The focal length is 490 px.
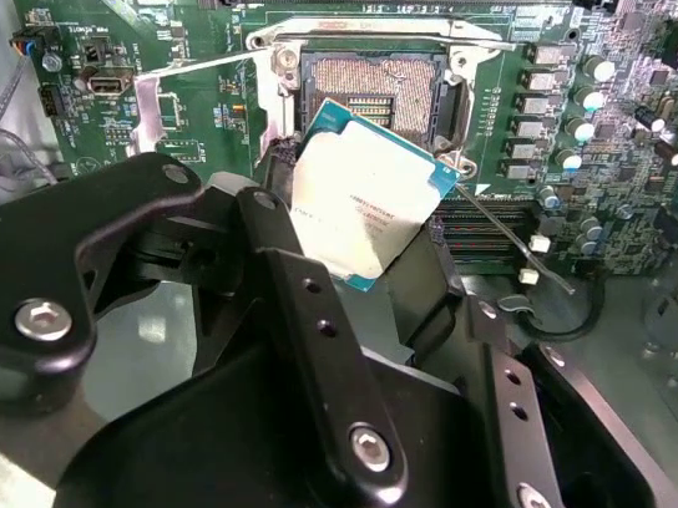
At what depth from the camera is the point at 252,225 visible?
0.101 m

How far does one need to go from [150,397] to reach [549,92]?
211 millimetres

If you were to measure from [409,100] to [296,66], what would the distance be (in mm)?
50

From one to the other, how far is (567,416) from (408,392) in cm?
4.1

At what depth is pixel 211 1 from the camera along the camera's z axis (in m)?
0.186

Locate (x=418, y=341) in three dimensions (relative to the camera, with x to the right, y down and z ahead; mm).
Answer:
(21, 23, 133)

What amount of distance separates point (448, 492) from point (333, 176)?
91 millimetres

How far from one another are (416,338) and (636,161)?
165 mm

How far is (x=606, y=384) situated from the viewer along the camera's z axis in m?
0.219

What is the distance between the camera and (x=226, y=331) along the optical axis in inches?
3.83

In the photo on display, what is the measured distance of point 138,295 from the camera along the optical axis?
102 millimetres

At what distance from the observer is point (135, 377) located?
0.689 feet

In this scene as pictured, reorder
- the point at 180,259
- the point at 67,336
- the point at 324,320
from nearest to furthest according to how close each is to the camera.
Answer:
the point at 67,336
the point at 324,320
the point at 180,259

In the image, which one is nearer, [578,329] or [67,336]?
[67,336]

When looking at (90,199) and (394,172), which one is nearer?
(90,199)

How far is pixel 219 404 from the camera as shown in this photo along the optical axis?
6.7 cm

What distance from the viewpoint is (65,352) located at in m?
0.059

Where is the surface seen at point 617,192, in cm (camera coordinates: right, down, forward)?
(13.4, -3.0, 24.1)

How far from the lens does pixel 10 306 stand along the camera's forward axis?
0.060 metres

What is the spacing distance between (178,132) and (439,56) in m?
0.117

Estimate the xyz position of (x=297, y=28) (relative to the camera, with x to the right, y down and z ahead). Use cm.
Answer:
(-1.7, -8.9, 19.1)

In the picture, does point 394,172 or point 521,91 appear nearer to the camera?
point 394,172

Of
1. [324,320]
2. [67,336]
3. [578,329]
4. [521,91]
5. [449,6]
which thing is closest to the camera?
[67,336]
